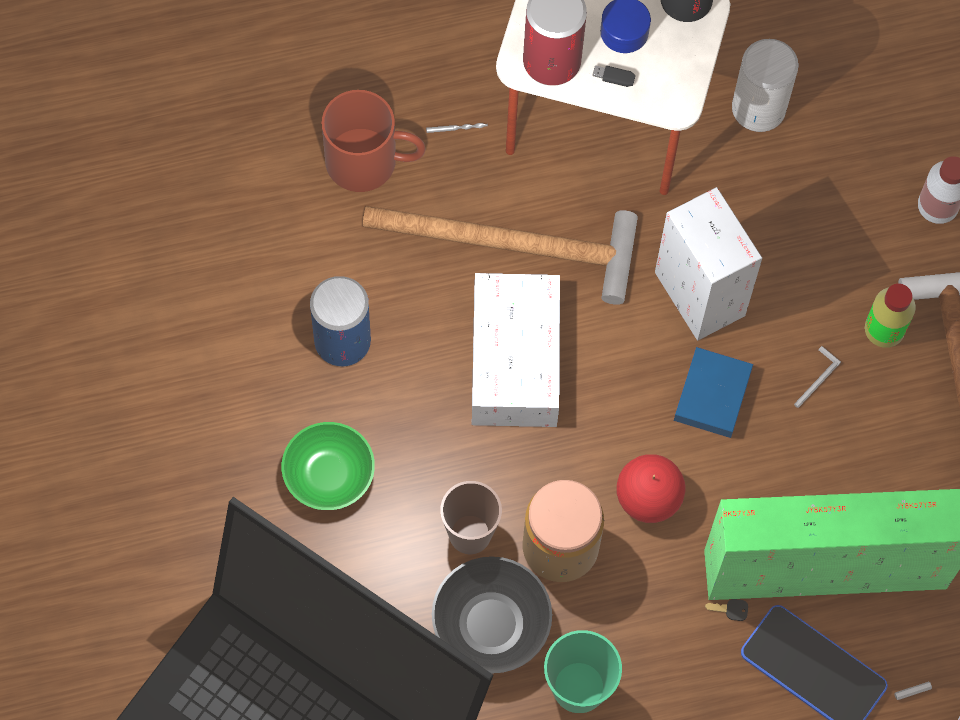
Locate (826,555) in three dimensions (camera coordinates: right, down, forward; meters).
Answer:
(0.372, 0.210, 2.816)

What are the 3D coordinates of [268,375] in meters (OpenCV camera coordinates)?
(-0.246, 0.018, 3.048)

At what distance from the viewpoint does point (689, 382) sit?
9.940 feet

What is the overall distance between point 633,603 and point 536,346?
1.024 ft

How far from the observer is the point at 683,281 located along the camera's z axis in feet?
9.871

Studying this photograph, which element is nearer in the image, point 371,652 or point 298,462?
point 371,652

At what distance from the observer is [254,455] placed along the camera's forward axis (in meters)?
3.013

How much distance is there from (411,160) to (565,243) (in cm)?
21.0

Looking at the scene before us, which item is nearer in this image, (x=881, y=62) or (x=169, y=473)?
(x=169, y=473)

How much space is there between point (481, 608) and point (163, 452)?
40.9cm

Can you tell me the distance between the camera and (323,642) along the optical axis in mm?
2865

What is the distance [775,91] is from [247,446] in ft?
2.432

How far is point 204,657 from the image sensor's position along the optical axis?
2.914 m

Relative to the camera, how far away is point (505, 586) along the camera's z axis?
2951mm

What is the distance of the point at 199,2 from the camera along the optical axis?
322.2 cm

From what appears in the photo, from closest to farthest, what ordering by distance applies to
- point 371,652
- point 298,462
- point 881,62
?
point 371,652 < point 298,462 < point 881,62

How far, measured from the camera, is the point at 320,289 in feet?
9.699
